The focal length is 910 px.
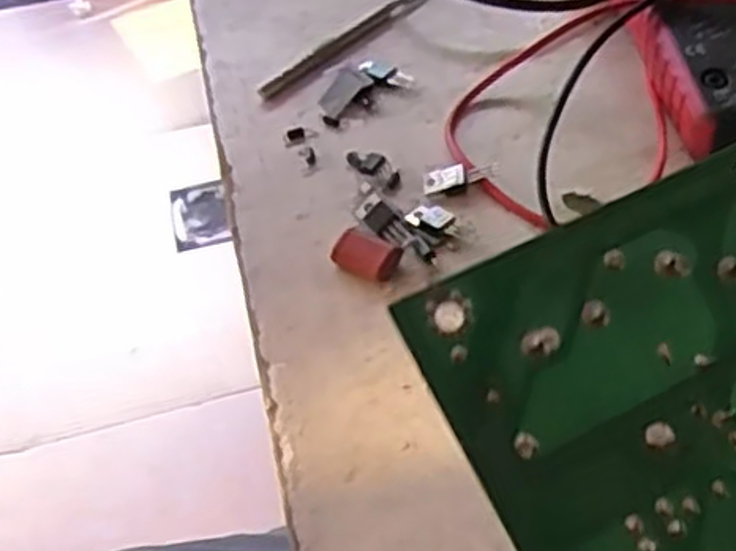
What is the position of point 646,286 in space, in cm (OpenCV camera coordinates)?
(4.0, 0.1, 12.6)

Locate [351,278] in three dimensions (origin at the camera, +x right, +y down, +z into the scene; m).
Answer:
(-0.004, 0.002, 0.309)

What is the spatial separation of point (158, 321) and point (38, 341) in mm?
233

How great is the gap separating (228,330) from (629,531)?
117.6cm

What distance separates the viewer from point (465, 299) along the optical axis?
0.12m

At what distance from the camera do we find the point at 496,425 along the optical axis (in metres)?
0.12

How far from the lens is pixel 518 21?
0.38m

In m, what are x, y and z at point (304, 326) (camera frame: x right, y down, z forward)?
(-0.019, 0.017, 0.296)

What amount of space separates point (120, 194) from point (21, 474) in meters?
0.50

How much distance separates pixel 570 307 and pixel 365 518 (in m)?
0.14

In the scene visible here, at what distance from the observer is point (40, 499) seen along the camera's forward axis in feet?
3.92

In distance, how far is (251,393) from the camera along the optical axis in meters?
1.22

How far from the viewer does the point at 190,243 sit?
4.491 feet

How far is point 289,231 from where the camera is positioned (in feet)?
1.08

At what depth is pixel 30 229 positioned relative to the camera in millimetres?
1582

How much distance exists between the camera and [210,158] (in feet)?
4.81

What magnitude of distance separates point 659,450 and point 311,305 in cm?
19.3
